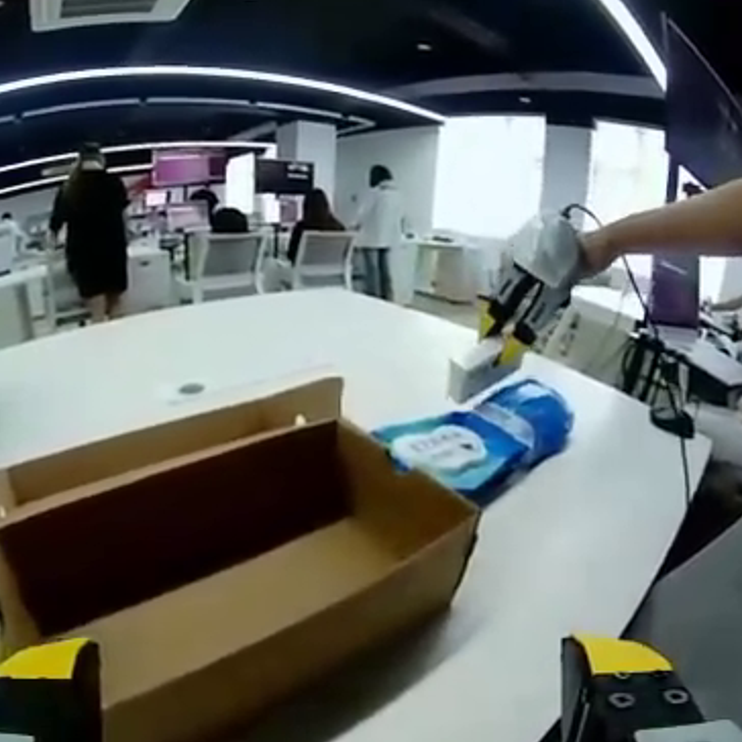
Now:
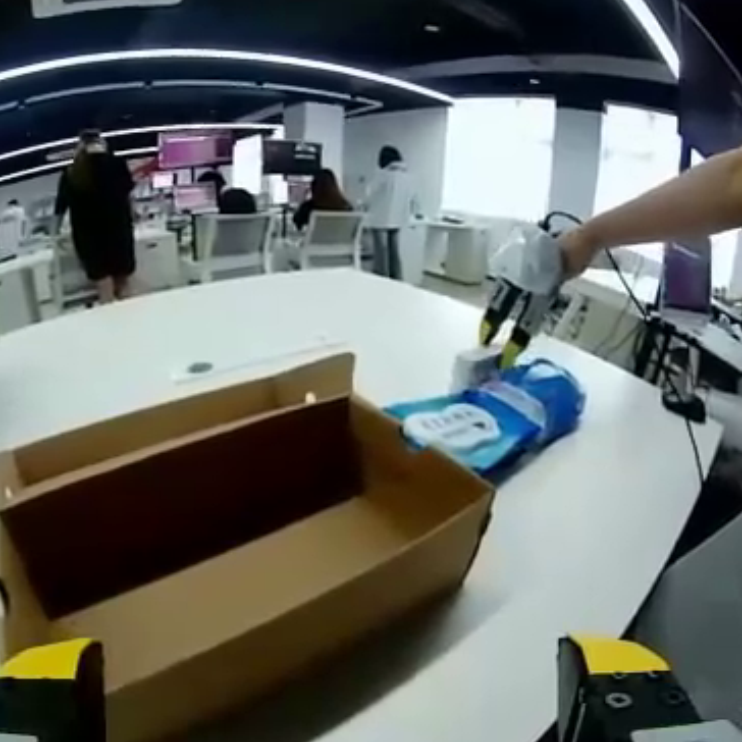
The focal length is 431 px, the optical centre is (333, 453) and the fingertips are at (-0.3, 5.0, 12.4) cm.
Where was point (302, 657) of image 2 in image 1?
[294, 675]
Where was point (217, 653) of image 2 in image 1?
[210, 671]
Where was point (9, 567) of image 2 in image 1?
[3, 586]
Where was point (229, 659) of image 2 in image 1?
[222, 677]
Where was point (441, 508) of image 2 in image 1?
[428, 529]
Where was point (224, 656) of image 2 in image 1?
[217, 675]
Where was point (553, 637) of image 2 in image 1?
[553, 642]
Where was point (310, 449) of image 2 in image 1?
[299, 472]
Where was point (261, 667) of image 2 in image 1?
[254, 685]
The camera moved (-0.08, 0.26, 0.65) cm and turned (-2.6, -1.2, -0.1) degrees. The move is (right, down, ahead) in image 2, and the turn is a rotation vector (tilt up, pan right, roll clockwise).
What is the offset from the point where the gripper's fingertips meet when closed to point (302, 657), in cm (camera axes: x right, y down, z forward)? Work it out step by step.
In image 1: (294, 675)
Lens distortion: too large to triangulate
Depth by eye ≈ 21.0 cm
Right of the camera ≈ -1.7 cm
Down from the camera ≈ 10.8 cm
From the fingertips = (right, down, depth) − fingertips = (-1.7, 10.8, 21.0) − (-0.3, 5.0, 12.4) = (-1.4, 5.8, 8.6) cm
Between the fingers? no
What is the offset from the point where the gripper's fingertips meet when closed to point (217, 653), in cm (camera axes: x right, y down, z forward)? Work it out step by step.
In image 1: (210, 671)
Lens distortion: too large to triangulate
Depth by eye ≈ 16.6 cm
Right of the camera ≈ -5.0 cm
Down from the camera ≈ 8.6 cm
From the fingertips = (right, down, depth) − fingertips = (-5.0, 8.6, 16.6) − (-0.3, 5.0, 12.4) = (-4.7, 3.6, 4.2) cm
Between the fingers? no
